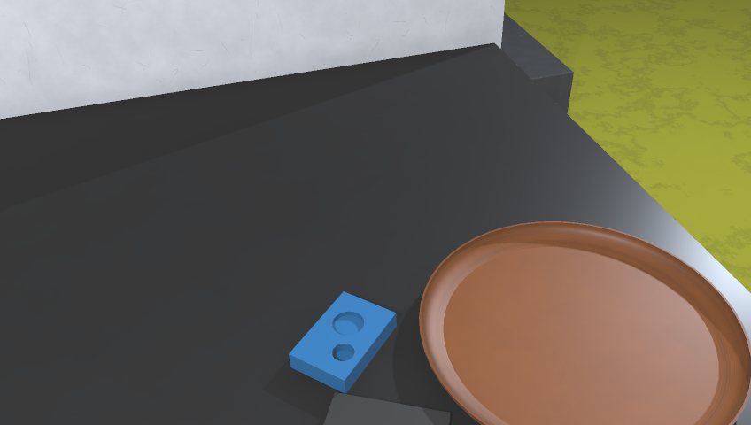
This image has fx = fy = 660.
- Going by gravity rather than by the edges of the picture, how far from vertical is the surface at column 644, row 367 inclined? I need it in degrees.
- 90 deg
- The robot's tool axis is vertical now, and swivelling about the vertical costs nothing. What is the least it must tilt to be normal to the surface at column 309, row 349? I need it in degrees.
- 0 deg
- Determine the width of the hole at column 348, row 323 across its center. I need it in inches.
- 1.1 inches
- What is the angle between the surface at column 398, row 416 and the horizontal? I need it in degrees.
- 0 deg
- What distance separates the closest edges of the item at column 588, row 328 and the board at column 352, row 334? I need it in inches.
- 0.8 inches
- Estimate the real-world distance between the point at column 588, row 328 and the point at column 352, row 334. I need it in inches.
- 7.9 inches
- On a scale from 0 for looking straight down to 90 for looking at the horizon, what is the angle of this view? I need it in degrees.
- 52 deg
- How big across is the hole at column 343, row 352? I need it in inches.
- 0.7 inches
